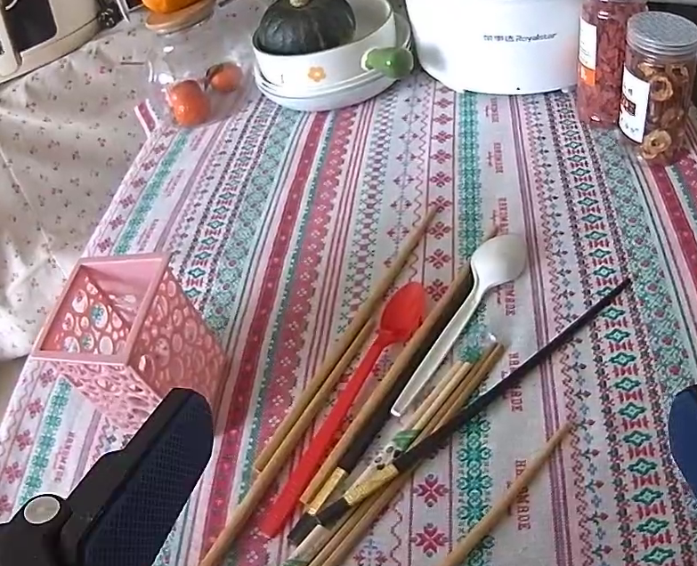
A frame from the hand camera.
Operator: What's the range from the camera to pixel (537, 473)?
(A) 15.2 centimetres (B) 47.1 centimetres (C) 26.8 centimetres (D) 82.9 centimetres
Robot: (C)
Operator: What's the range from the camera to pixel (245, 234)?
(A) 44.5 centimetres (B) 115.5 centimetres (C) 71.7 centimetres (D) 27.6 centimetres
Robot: (A)
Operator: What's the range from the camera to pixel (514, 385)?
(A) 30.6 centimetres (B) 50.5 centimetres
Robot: (A)
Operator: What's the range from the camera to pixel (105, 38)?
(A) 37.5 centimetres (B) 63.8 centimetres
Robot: (B)
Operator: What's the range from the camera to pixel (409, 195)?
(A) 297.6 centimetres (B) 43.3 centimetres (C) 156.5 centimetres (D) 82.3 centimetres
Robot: (B)
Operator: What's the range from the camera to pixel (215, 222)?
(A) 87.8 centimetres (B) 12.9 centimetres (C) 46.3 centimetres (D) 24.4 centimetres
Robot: (C)
